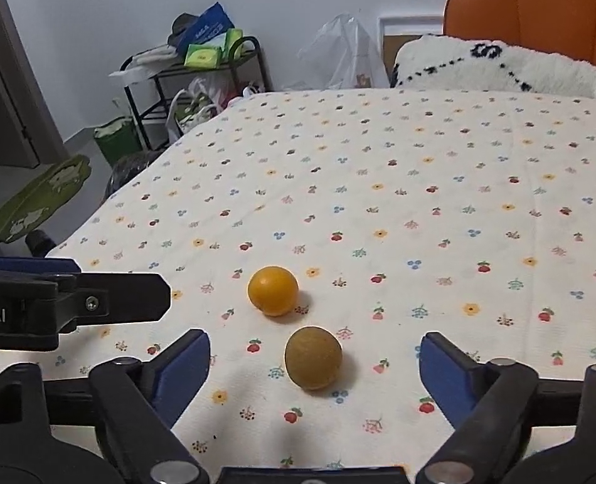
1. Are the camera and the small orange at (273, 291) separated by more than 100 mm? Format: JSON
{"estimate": true}
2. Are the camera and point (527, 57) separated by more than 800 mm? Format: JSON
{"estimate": false}
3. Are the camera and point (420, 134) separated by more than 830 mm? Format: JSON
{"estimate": false}
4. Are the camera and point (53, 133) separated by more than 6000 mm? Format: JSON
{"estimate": false}
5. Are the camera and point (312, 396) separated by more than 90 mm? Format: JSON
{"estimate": true}
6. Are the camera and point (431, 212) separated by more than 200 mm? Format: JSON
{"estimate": true}
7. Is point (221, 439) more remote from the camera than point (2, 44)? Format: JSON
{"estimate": false}
